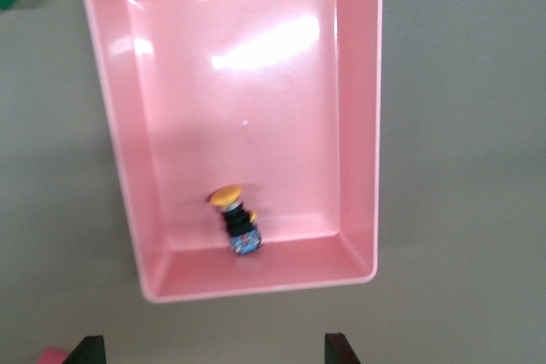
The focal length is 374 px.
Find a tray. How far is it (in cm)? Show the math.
Position in the image: (358, 115)
Opposite edges: (112, 137), (379, 137)
Span in pixels = 379 - 112 = 267 px
Actual span ≈ 24.3 cm
Distance from the camera = focal length × actual span / span in pixels = 374 × 24.3 / 267 = 34.0 cm
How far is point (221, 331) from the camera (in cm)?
51.8
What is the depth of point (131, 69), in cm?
38.7
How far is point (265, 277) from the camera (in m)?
0.40
